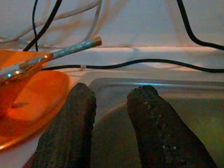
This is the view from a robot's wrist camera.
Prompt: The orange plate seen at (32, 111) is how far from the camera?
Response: Approx. 24.5cm.

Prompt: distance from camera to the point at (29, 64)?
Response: Approx. 20.1cm.

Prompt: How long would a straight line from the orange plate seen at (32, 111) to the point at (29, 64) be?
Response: Approx. 7.0cm.

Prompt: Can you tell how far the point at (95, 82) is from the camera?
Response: Approx. 33.2cm.

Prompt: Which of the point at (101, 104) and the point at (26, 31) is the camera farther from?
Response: The point at (26, 31).

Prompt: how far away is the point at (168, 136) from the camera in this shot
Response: Approx. 6.7cm.

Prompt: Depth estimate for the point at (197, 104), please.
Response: Approx. 28.6cm.

